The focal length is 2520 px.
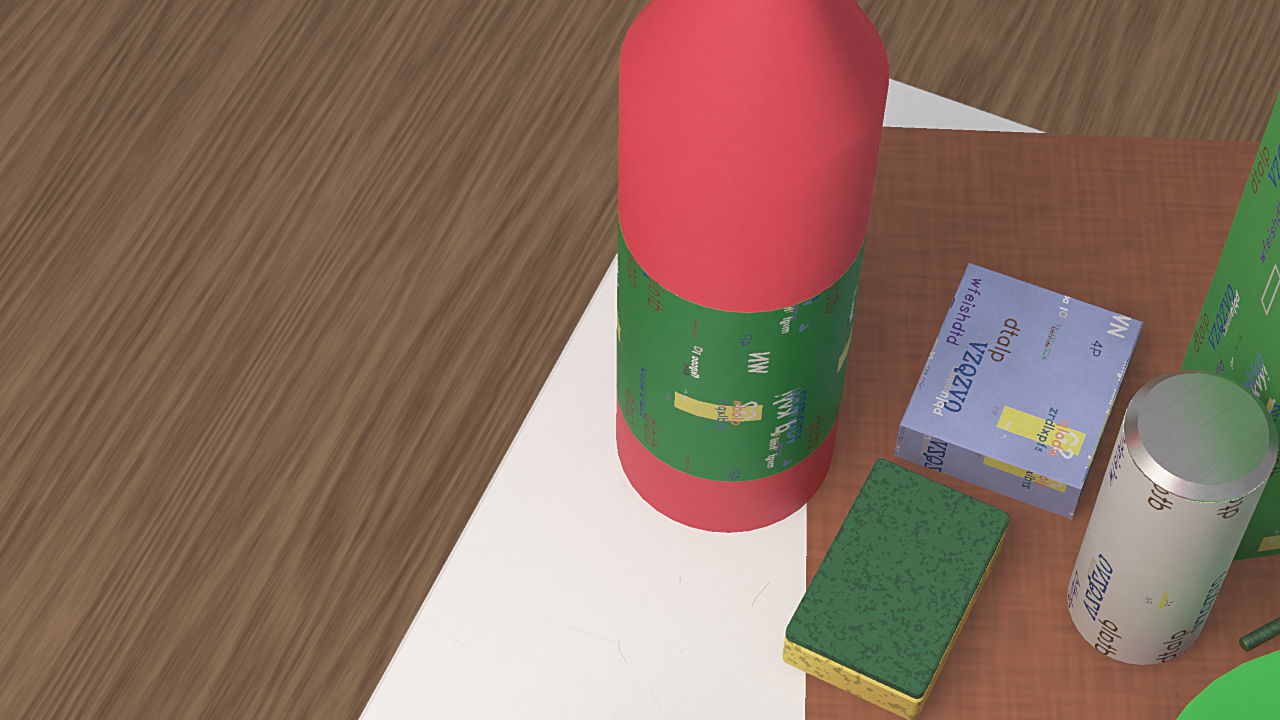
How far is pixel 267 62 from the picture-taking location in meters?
2.12

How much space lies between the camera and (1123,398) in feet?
3.37

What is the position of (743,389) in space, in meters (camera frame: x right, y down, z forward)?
(0.037, 0.011, 0.903)

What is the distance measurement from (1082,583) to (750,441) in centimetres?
13.7

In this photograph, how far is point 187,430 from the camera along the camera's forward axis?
192.0 centimetres

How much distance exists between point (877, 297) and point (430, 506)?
2.894 ft

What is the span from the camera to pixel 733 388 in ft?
2.96

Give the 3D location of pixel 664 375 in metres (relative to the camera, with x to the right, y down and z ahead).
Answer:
(0.009, 0.006, 0.912)

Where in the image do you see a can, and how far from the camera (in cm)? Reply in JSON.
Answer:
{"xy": [1170, 515], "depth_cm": 86.5}

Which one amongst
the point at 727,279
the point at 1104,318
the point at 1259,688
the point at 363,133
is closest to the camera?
the point at 727,279

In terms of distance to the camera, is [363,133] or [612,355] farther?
[363,133]

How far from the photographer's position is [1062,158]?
109.5cm

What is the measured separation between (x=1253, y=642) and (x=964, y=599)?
0.12 m

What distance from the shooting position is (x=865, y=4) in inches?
85.07

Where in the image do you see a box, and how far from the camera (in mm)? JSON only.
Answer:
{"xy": [1018, 390], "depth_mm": 1000}

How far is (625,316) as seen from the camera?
0.91 meters

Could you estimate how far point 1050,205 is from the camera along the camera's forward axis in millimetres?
1081

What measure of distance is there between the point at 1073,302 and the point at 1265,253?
0.15m

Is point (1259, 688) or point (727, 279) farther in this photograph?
point (1259, 688)
